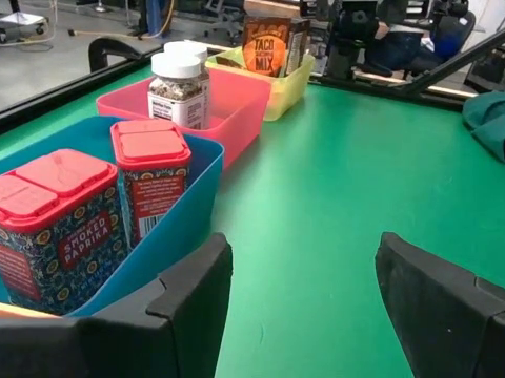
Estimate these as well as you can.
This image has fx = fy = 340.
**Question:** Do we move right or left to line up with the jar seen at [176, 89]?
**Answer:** left

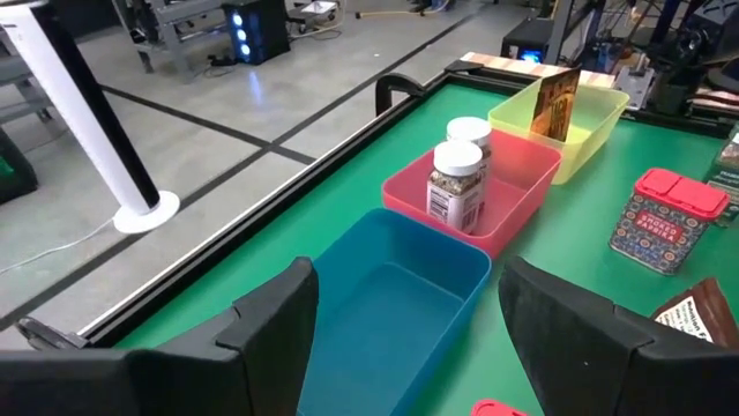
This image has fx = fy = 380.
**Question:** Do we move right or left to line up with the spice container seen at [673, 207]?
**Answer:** right

